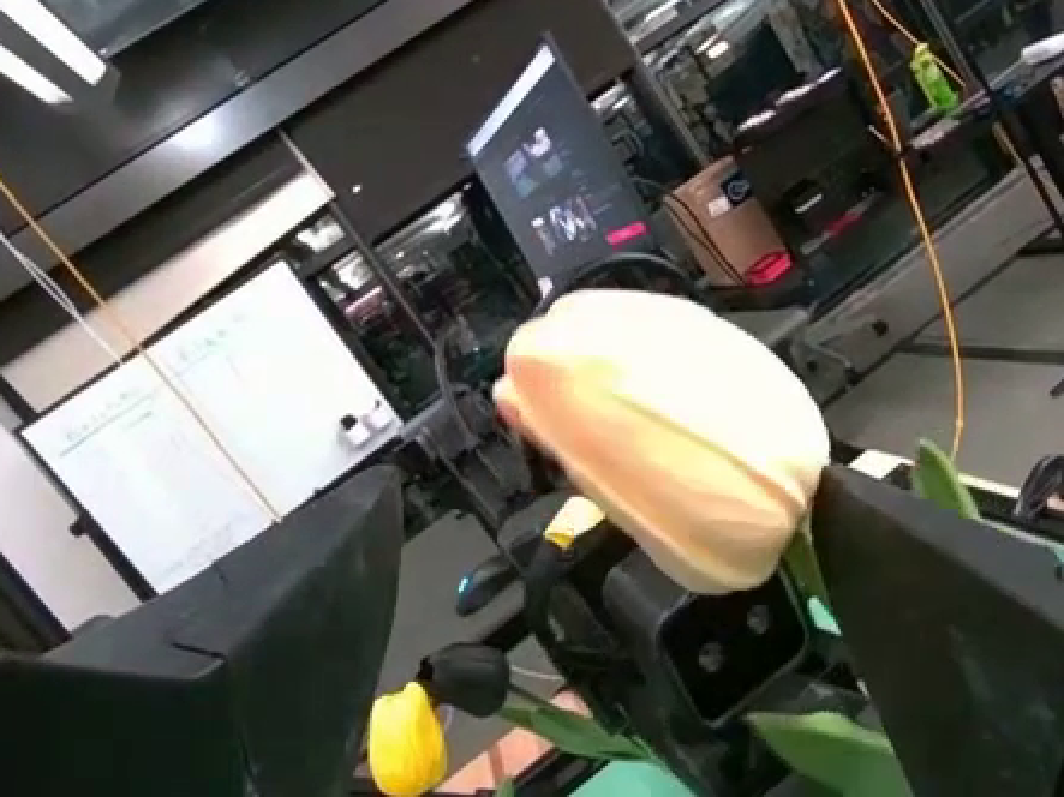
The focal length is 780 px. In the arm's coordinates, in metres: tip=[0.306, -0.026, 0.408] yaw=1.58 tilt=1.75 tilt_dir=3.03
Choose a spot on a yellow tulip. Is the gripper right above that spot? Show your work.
Yellow tulip: pixel (666, 409)
Going straight down, the gripper lands at: (626, 496)
Error right in the picture ≈ 0.011 m
Error up in the picture ≈ -0.003 m
Picture right, in the arm's axes = (cos(yaw), sin(yaw)) = (cos(1.58), sin(1.58)) = (-0.009, 1.000)
Picture up, in the arm's axes = (-sin(yaw), cos(yaw)) = (-1.000, -0.009)
Move = error right × picture right + error up × picture up = 0.011 × (-0.009, 1.000) + (-0.003) × (-1.000, -0.009) = (0.003, 0.011) m
Target = tip + move = (0.306, -0.026) + (0.003, 0.011) = (0.309, -0.015) m
Distance to move = √(0.003² + 0.011²) = 0.011 m
Lined up (within 0.02 m)? 0.011 < 0.02, so yes
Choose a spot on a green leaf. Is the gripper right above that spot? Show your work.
Green leaf: pixel (827, 747)
Going straight down, the gripper lands at: (626, 496)
Error right in the picture ≈ 0.000 m
Error up in the picture ≈ 0.080 m (measured parallel to the ground, though from here the point appears below the landing spot)
Picture right, in the arm's axes = (cos(yaw), sin(yaw)) = (cos(1.58), sin(1.58)) = (-0.009, 1.000)
Picture up, in the arm's axes = (-sin(yaw), cos(yaw)) = (-1.000, -0.009)
Move = error right × picture right + error up × picture up = 0.000 × (-0.009, 1.000) + 0.080 × (-1.000, -0.009) = (-0.080, -0.001) m
Target = tip + move = (0.306, -0.026) + (-0.080, -0.001) = (0.226, -0.027) m
Distance to move = √((-0.080)² + (-0.001)²) = 0.080 m
Lined up (within 0.02 m)? 0.080 ≥ 0.02, so no
